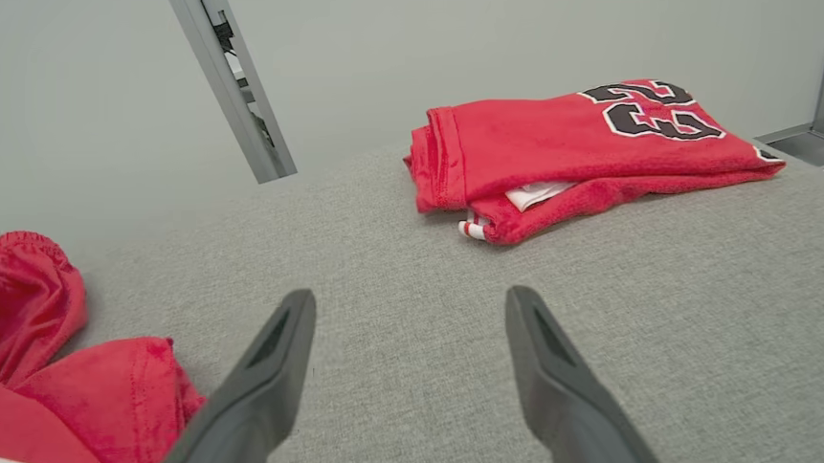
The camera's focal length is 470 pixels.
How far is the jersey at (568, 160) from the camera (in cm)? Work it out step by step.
Actual size: about 21.6 cm
Edge pixels: (415, 185), (734, 134)
Size in pixels = sqrt((734 - 415)^2 + (185 - 134)^2) = 323 px
Distance from the camera = focal length * actual size / size in pixels = 470 * 21.6 / 323 = 31.4 cm
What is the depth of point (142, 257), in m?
0.378
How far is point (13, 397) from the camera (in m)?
0.204
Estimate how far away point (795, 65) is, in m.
0.812
